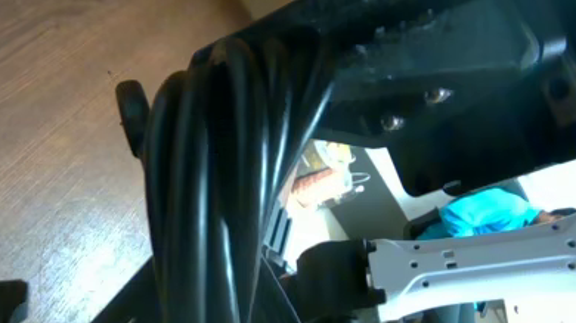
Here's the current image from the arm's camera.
**Question:** the depth at the spot at <454, 229>?
**Answer:** 224.3 cm.

**Question:** How far from the camera would you say the spot at <242, 165> is?
**Answer:** 8.3 cm.

**Question:** Camera-wise, the spot at <559, 90> or the spot at <216, 98>, which is closer?
**Answer:** The spot at <216, 98>.

**Question:** What is the true 3D distance from the spot at <544, 201> to the spot at <443, 242>?
**Answer:** 205.9 cm.

**Question:** what's the real distance the spot at <242, 165> to the spot at <454, 229>
**Answer:** 230.6 cm.

**Question:** Can you tell how far the spot at <544, 201> is from the camera?
**Answer:** 224.2 cm.

**Question:** So how far is the spot at <216, 98> from the spot at <495, 3>?
**Answer:** 7.9 cm.

